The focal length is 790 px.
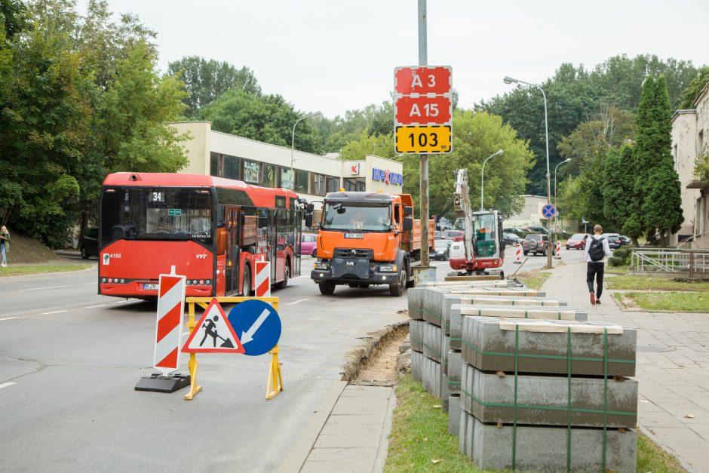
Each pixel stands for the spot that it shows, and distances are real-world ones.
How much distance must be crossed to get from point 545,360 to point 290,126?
75.9 m

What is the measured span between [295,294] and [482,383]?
17.5 m

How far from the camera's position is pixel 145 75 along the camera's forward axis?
44.8m

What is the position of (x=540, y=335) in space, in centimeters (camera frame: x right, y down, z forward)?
(126, 67, 533)

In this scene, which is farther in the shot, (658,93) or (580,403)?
(658,93)

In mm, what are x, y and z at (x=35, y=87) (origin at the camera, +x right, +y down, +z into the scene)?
(-14381, -6723, 35438)

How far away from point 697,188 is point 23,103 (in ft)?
99.7

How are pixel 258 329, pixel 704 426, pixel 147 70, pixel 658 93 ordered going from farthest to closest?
pixel 147 70, pixel 658 93, pixel 258 329, pixel 704 426

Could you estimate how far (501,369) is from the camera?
17.5 ft

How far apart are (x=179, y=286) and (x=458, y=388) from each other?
3566 millimetres

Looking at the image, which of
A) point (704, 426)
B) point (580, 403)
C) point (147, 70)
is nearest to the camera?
point (580, 403)

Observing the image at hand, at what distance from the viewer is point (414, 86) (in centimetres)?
1387

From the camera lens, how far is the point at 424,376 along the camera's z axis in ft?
27.1

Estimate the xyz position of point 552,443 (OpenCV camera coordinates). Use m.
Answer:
(1.33, 1.39, 5.30)

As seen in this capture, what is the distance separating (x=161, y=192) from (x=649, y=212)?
82.0 feet

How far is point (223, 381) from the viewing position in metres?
9.47

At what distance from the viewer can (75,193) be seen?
132 feet

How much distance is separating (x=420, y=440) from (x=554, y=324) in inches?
60.4

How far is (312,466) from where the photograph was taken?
5.79m

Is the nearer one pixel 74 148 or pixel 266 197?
pixel 266 197

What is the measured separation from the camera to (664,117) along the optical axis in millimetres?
35375

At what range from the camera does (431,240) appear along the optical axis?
102ft

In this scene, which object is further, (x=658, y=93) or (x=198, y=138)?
(x=198, y=138)
